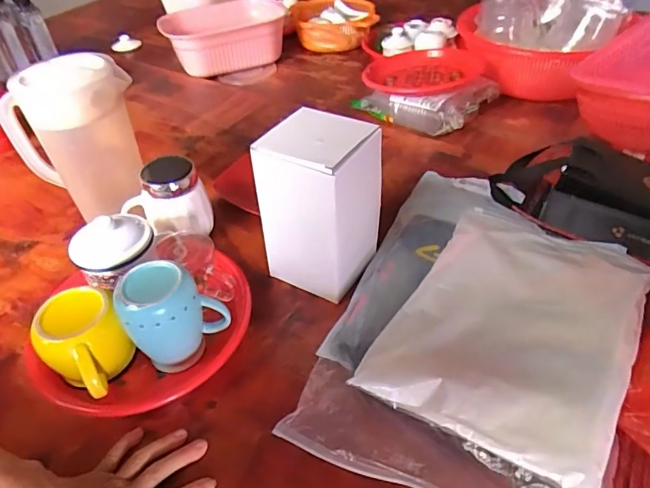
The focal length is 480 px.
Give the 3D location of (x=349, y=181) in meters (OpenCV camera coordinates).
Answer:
(0.026, -0.069, 0.529)

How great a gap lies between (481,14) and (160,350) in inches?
37.68

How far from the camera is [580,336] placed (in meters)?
0.47

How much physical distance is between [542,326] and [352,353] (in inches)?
7.72

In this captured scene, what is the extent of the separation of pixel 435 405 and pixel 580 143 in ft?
1.52

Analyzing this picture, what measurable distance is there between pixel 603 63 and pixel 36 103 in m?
0.92

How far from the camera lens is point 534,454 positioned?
40.0 centimetres

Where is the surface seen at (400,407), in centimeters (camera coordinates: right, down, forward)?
(7.4, 16.1, 47.1)

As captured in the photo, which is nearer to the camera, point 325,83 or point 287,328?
point 287,328

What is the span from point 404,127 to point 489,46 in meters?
0.23

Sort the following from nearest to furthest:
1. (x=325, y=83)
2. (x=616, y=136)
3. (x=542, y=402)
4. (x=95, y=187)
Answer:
(x=542, y=402), (x=95, y=187), (x=616, y=136), (x=325, y=83)

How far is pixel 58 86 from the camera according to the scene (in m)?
0.60

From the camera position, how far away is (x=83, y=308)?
20.10 inches

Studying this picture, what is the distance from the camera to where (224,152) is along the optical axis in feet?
2.95

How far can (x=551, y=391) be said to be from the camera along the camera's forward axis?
0.43 metres

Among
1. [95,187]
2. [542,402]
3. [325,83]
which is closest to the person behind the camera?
[542,402]

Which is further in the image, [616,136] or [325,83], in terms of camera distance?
[325,83]

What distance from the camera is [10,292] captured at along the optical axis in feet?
2.11

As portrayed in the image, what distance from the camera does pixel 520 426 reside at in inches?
16.35

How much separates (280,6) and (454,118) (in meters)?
0.65

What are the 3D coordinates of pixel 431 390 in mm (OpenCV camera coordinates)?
(102, 141, 459)

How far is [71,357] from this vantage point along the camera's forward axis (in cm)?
48.6
